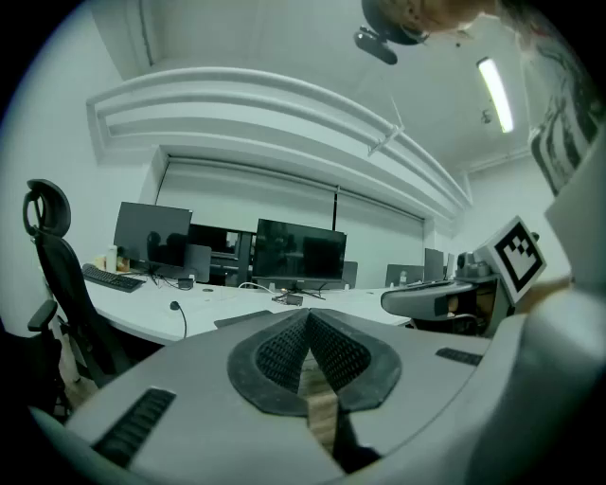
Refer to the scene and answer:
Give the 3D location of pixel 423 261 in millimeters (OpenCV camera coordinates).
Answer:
(2044, 354, 2020)

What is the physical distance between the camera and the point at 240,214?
1.17 m

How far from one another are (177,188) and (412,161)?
7.561 feet

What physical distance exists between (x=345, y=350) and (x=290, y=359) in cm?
3.6

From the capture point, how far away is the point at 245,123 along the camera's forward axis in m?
0.90

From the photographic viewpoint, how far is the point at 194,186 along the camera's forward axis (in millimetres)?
1037

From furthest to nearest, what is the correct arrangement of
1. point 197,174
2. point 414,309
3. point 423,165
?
point 423,165
point 197,174
point 414,309

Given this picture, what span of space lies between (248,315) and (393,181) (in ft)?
6.21

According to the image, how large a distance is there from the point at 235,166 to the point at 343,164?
40.52 inches

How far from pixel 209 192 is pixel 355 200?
150.1 cm

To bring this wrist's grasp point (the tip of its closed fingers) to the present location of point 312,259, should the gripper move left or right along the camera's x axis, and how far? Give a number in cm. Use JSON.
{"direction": "right", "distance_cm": 4.8}

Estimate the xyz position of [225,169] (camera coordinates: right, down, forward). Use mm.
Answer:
(-715, -660, 1127)

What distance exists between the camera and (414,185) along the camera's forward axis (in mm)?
1501

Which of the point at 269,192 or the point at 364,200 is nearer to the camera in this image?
the point at 269,192

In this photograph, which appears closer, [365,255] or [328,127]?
[328,127]

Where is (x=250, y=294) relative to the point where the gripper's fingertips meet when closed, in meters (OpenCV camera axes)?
(-0.337, 0.270, 0.704)

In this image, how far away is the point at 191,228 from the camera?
1.10 m

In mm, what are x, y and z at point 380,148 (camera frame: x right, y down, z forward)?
(661, -813, 1031)

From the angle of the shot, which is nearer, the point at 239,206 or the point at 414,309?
the point at 414,309

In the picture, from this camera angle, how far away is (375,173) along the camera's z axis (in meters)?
1.39

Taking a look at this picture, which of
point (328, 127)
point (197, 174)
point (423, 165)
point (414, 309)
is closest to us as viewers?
point (414, 309)

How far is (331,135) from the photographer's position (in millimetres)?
1122

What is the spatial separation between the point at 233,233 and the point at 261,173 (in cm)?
60.7

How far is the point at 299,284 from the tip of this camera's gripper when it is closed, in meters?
0.93

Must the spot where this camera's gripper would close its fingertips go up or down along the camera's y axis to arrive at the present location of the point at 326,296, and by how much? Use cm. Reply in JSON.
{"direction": "down", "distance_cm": 32.8}

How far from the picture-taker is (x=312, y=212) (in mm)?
1391

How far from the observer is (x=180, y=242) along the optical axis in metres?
0.69
